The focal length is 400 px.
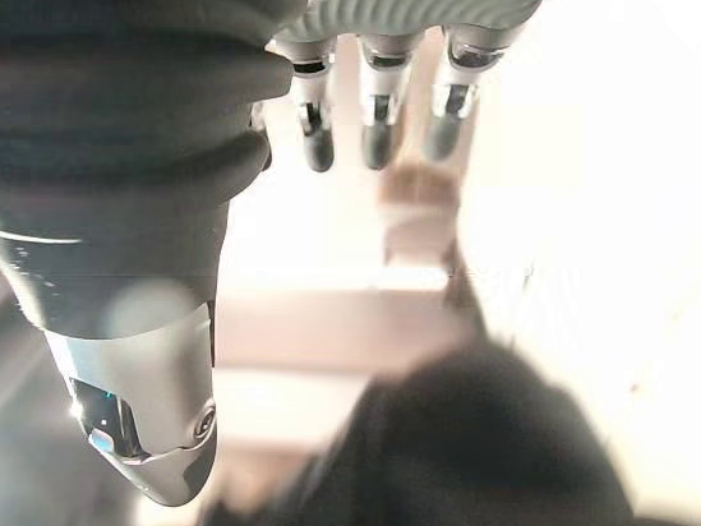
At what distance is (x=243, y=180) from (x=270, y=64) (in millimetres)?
18

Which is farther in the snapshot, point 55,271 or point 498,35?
point 498,35

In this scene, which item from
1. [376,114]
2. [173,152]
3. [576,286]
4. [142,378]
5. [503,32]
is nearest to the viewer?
[173,152]

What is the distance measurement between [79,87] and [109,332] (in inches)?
1.61

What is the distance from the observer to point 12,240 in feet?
0.178

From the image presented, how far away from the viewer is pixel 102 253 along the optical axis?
0.058m

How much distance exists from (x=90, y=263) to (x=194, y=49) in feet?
0.114

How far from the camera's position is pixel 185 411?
8.6cm

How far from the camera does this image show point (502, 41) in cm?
10.6

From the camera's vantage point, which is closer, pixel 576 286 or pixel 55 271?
pixel 55 271

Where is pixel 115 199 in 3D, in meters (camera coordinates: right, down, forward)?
(-0.032, -0.009, 0.053)

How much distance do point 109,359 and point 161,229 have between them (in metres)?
0.030

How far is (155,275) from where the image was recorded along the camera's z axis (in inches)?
2.55

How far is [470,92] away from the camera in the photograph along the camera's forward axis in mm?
152

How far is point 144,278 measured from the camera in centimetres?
6.5

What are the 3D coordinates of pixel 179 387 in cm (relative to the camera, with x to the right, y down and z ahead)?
(-3.5, 2.6, 8.1)

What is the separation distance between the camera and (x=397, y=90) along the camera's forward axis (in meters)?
0.154

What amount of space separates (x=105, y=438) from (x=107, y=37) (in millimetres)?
76

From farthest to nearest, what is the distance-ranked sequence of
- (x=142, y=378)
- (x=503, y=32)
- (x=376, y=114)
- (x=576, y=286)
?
(x=576, y=286), (x=376, y=114), (x=503, y=32), (x=142, y=378)

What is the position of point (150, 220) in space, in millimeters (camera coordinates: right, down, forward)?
(-29, -6, 57)

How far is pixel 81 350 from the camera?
0.070 metres

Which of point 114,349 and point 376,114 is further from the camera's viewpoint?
point 376,114
